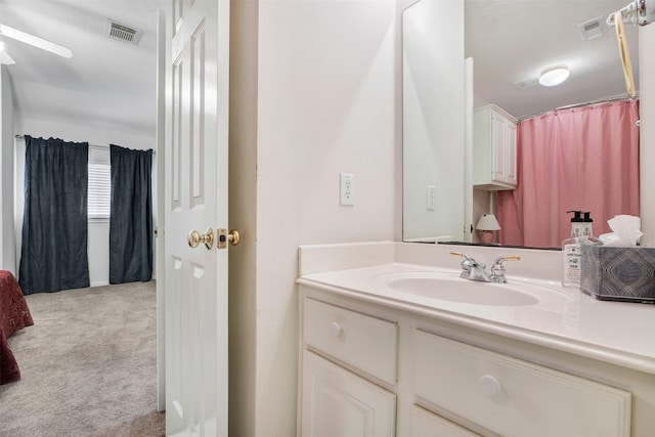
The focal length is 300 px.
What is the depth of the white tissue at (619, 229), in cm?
73.9
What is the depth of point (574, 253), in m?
0.873
